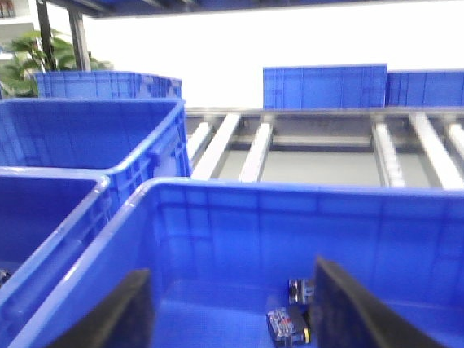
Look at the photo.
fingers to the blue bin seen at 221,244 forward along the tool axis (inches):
14
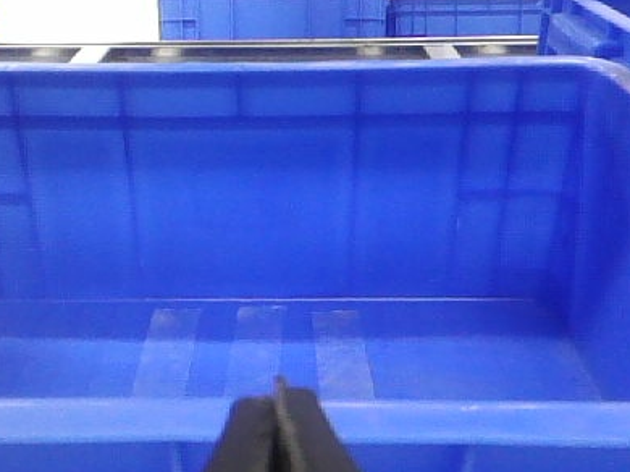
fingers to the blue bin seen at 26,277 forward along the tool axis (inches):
15
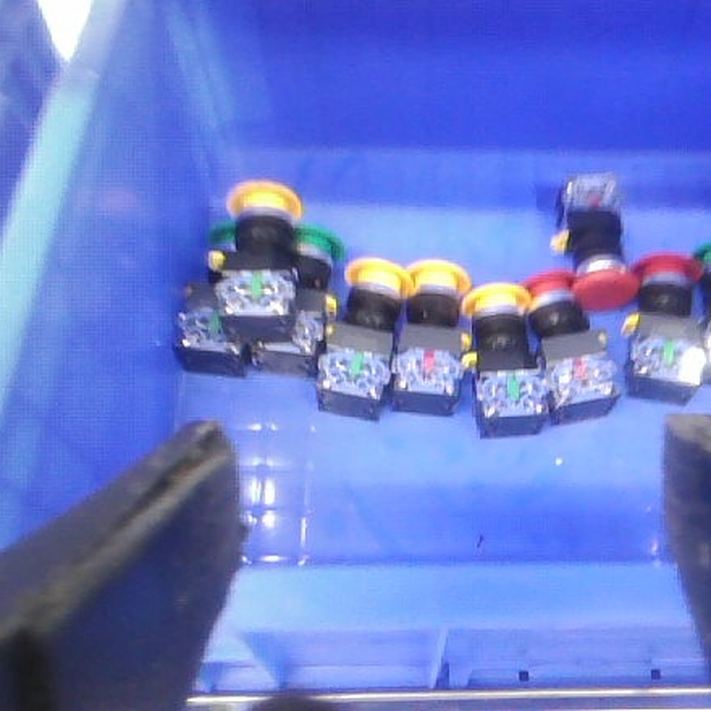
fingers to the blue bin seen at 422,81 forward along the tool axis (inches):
15
